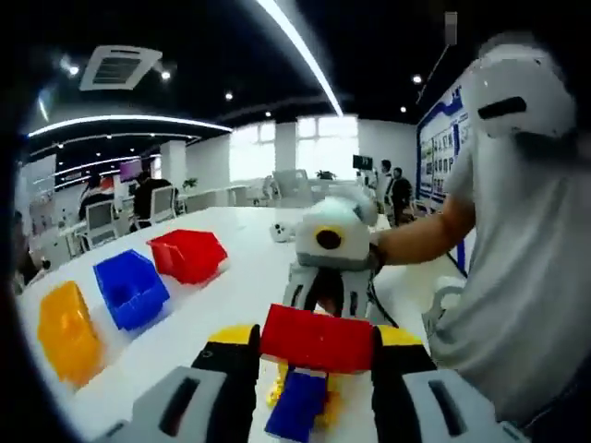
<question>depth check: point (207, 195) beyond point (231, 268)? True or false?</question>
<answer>true</answer>
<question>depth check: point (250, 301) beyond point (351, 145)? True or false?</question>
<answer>false</answer>
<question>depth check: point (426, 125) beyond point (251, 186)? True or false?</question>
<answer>false</answer>
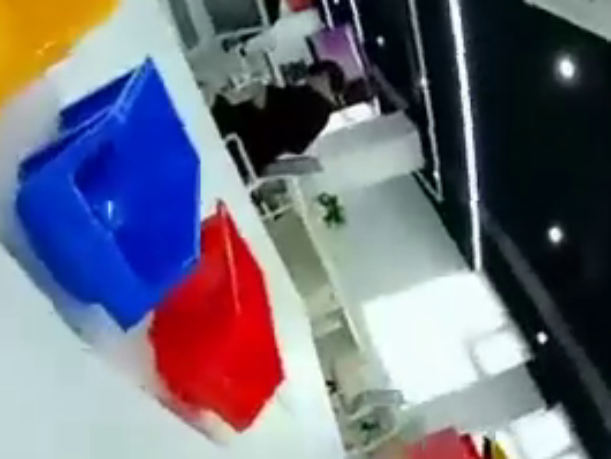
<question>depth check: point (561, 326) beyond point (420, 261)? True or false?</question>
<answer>false</answer>
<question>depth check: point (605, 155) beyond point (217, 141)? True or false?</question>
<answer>true</answer>
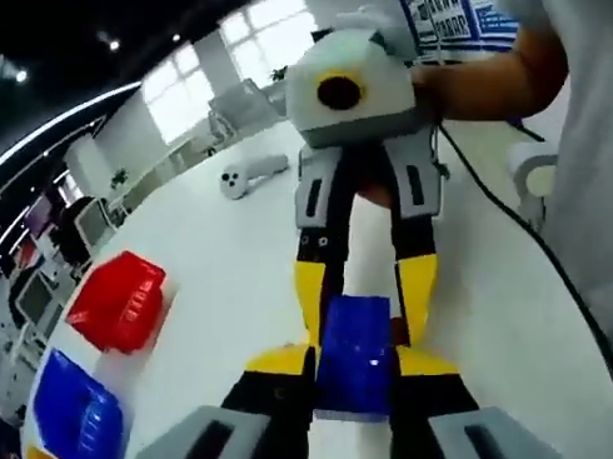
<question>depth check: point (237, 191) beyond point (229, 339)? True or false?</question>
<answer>true</answer>
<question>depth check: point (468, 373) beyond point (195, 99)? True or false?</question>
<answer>false</answer>
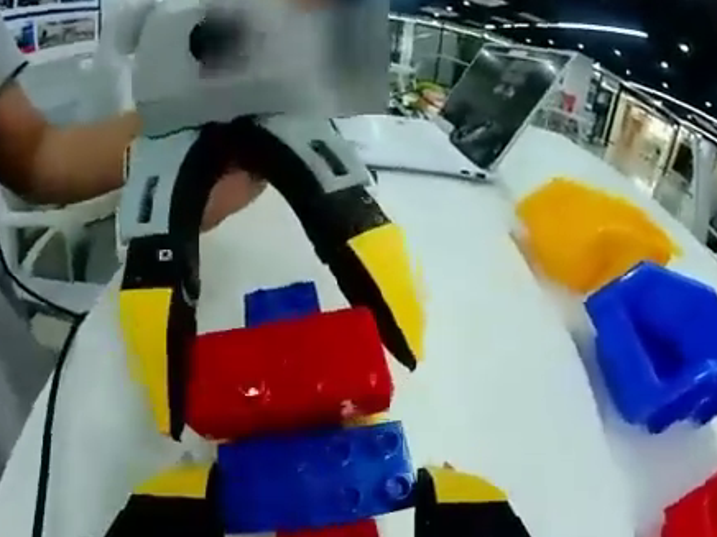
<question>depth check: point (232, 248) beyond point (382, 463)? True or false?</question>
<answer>true</answer>
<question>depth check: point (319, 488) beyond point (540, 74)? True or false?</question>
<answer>false</answer>
